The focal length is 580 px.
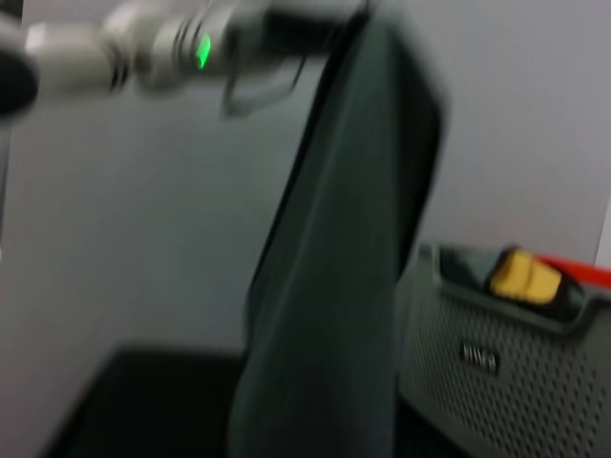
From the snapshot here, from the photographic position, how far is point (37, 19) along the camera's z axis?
67.0cm

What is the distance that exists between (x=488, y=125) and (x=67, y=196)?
0.56 metres

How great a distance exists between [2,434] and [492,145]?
738 mm

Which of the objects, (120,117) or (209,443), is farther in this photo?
(120,117)

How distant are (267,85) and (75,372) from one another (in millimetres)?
435

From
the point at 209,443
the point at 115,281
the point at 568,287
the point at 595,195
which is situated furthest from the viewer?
the point at 595,195

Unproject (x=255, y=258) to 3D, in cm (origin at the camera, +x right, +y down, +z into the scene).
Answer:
(-7.4, 3.5, 75.8)

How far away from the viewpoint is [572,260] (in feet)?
2.76

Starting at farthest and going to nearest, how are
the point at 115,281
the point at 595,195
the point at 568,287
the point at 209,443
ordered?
the point at 595,195 → the point at 115,281 → the point at 568,287 → the point at 209,443

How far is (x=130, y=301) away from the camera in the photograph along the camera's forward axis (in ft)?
2.41

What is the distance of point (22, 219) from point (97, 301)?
13.2 cm

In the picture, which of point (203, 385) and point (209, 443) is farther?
point (203, 385)

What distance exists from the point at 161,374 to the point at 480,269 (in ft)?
1.21

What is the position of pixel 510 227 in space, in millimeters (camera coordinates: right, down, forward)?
(279, -5, 820)

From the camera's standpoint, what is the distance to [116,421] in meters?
0.56

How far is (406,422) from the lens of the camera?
627mm

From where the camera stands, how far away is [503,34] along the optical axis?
788 millimetres

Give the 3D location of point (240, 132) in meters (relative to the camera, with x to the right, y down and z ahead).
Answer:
(-0.092, -0.126, 0.736)

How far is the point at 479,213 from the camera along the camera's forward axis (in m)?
0.81

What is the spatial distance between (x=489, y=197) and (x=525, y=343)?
34.1 centimetres

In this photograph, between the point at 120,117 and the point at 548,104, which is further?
the point at 548,104

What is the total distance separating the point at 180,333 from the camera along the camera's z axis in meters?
0.75

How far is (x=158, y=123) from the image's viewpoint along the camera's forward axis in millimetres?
714
